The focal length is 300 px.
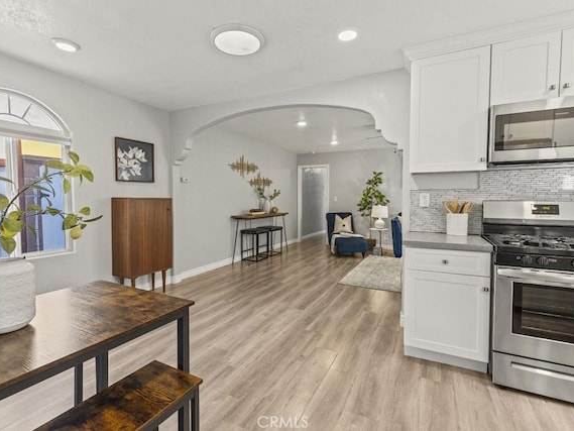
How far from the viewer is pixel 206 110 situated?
156 inches

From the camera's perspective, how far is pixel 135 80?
10.3ft

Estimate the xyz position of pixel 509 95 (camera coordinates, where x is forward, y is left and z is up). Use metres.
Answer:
(2.26, -1.66, 0.90)

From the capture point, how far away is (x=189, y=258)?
4700 mm

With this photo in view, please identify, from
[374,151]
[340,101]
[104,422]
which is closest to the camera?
[104,422]

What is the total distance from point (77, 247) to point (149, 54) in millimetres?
2165

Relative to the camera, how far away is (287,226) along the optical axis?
7.79 m

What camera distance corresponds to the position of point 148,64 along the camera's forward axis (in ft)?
9.02

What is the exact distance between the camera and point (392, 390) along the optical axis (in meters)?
1.96

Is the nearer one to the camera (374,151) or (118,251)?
(118,251)

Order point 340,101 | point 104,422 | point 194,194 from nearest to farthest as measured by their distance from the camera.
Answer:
point 104,422 < point 340,101 < point 194,194

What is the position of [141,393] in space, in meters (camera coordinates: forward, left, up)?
(1.15, 0.57, -0.70)

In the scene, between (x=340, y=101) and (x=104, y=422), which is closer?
(x=104, y=422)

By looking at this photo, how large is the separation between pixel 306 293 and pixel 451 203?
2.12m

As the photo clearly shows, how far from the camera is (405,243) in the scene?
2310 mm

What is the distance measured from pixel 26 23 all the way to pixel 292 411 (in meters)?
3.19

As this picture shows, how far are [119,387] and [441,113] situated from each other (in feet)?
9.15

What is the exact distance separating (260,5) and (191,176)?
3236 mm

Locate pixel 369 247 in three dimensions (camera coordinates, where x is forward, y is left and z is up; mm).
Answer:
(6740, -1861, -729)

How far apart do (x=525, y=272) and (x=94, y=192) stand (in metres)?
4.01

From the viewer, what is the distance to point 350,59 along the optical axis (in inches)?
105

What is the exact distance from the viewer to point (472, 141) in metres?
2.38

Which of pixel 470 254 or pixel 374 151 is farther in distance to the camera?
pixel 374 151
